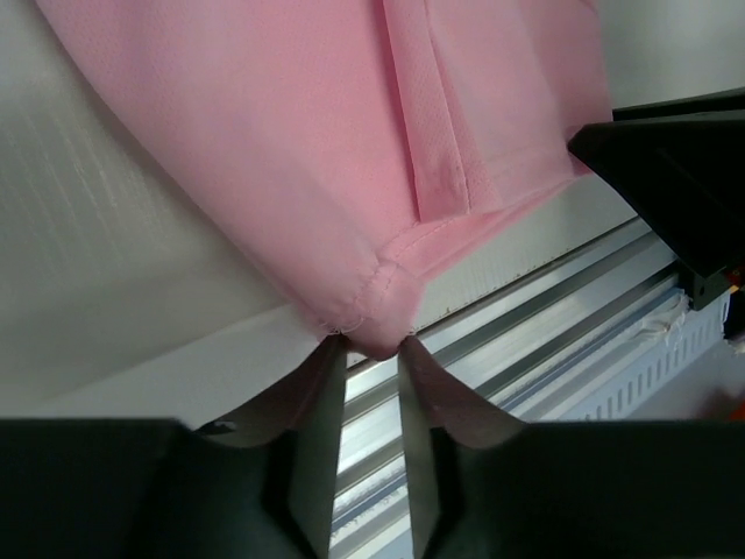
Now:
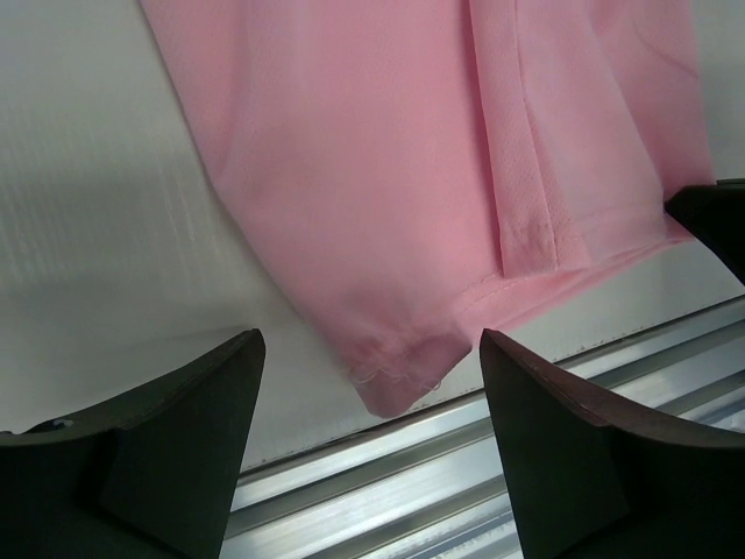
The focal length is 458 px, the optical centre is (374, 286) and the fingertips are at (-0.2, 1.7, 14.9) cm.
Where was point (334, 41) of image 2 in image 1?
out of view
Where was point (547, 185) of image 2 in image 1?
[457, 126]
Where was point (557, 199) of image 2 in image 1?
[467, 140]
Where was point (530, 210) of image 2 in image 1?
[440, 152]
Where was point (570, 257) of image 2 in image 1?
[482, 200]
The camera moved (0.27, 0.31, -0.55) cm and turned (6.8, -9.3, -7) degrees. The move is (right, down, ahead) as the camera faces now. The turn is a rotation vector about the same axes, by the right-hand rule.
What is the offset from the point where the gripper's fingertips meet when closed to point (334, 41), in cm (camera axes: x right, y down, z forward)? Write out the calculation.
Same point in image 1: out of view, so can't triangulate
Depth by eye ≈ 14.7 cm
Right of the camera = (x − centre x) × depth ÷ focal length = (334 − 374) × 14.7 ÷ 458 = -1.3 cm
Down from the camera = (y − centre y) × depth ÷ focal length = (41 − 286) × 14.7 ÷ 458 = -7.9 cm
From the fingertips = (right, down, depth) − fingertips = (-1.3, -7.9, 14.7) − (-0.2, 1.7, 14.9) = (-1.1, -9.6, -0.2) cm
Would the fingertips close on that exact spot? no
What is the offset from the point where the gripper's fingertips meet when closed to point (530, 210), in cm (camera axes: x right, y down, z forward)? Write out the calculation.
Same point in image 1: (440, 152)
Lens distortion: small
With the camera's turn undone = (440, 152) rotated by (-6.8, 9.3, 7) degrees = (528, 219)
Disparity in y = 219 − 210 = 9 px, too small to triangulate
Depth by eye ≈ 17.6 cm
Right of the camera = (x − centre x) × depth ÷ focal length = (530 − 374) × 17.6 ÷ 458 = 6.0 cm
Down from the camera = (y − centre y) × depth ÷ focal length = (210 − 286) × 17.6 ÷ 458 = -2.9 cm
From the fingertips = (right, down, depth) − fingertips = (6.0, -2.9, 17.6) − (-0.2, 1.7, 14.9) = (6.2, -4.6, 2.7) cm
Would the fingertips close on that exact spot? no
